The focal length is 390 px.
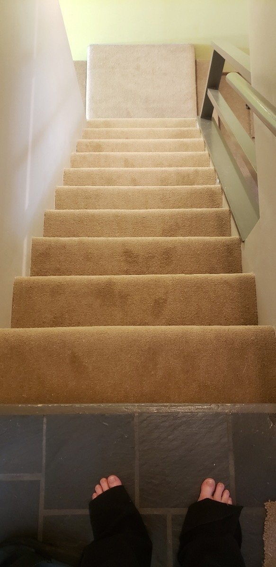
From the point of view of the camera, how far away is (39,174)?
1.92m

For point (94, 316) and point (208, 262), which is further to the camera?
point (208, 262)

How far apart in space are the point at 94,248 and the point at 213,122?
5.75 ft

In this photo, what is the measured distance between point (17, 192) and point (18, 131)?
0.87 feet

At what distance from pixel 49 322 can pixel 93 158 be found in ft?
5.34

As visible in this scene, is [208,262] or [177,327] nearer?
[177,327]

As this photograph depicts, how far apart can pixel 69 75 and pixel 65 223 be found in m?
1.36

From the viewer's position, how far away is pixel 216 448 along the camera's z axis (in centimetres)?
100

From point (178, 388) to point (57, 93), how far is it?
198 cm

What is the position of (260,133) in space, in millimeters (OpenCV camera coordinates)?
(428, -527, 1359)

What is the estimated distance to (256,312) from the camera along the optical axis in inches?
54.1

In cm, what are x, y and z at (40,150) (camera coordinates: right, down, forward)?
(-49, -67, 195)

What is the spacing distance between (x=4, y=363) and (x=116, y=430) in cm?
40

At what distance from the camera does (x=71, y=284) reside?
4.71ft

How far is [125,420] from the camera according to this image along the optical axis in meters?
1.02

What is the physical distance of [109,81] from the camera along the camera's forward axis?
4.05 metres

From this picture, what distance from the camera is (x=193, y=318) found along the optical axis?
4.55 feet

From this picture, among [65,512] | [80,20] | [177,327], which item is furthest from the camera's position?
[80,20]

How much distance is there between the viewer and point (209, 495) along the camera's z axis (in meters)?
0.98

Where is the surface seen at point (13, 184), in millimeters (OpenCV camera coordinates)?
(-505, -404, 1570)

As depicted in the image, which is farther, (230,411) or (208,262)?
(208,262)

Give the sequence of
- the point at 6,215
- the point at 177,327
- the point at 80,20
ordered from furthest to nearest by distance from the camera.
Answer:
the point at 80,20 > the point at 6,215 > the point at 177,327

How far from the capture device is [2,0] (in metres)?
1.45
